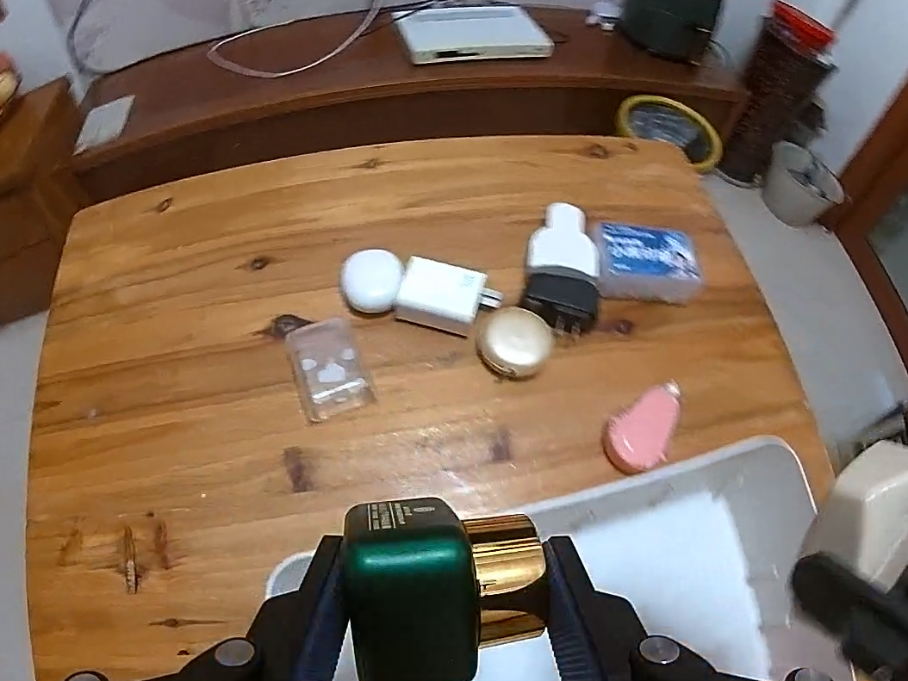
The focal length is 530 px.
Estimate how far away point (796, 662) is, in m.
0.27
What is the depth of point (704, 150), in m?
1.05
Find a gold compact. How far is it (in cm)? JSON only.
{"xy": [515, 344], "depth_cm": 36.4}
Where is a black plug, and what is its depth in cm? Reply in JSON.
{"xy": [562, 297], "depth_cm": 37.4}
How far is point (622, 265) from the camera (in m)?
0.38
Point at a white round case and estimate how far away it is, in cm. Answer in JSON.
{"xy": [373, 280], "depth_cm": 37.1}
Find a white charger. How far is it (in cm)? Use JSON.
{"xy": [446, 294], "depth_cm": 36.4}
